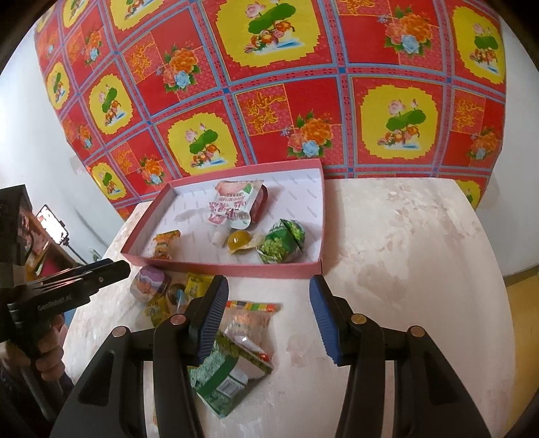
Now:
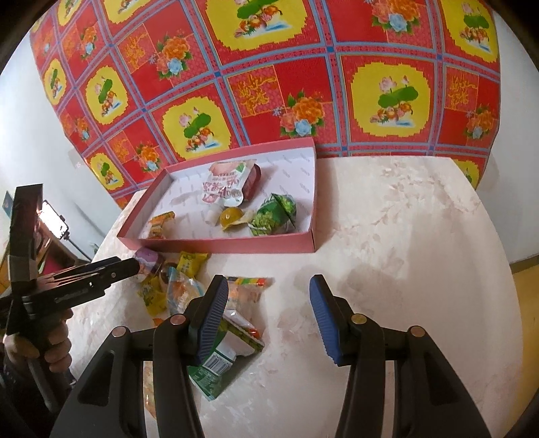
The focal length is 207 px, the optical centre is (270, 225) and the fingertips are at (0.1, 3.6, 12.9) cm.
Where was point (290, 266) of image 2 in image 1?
[298, 292]
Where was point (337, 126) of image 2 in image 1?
[344, 147]
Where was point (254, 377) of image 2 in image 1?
[264, 397]
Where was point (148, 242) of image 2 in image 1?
[154, 261]
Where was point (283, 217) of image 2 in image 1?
[292, 244]
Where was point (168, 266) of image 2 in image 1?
[176, 288]
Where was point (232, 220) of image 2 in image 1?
[240, 244]
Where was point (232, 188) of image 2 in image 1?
[240, 210]
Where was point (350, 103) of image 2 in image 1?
[359, 125]
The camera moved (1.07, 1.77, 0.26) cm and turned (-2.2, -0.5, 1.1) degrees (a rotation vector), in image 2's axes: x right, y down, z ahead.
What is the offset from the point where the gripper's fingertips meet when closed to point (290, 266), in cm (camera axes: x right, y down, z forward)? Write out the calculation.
Match in image 1: (298, 292)
Lens distortion: too large to triangulate
Depth ≈ 18.6 cm
Right of the camera = (x − centre x) × depth ÷ focal length = (290 − 270) × 18.6 ÷ 207 = 1.8 cm
Down from the camera = (y − centre y) × depth ÷ focal length = (266 − 225) × 18.6 ÷ 207 = 3.7 cm
Offset = (right, down, depth) − fingertips = (1.8, 3.7, 18.6) − (0.1, 3.6, 12.9) = (1.7, 0.1, 5.7) cm
If I closed now, would that point be between the fingertips? no
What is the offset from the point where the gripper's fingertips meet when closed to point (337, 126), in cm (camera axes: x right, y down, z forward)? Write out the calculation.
Match in image 1: (344, 147)
Lens distortion: too large to triangulate
Depth ≈ 25.1 cm
Right of the camera ≈ 9.3 cm
Down from the camera ≈ -13.6 cm
Offset = (right, down, depth) − fingertips = (9.3, -13.6, 25.1) − (0.1, 3.6, 12.9) = (9.2, -17.2, 12.2) cm
If I closed now, would that point be between the fingertips? no
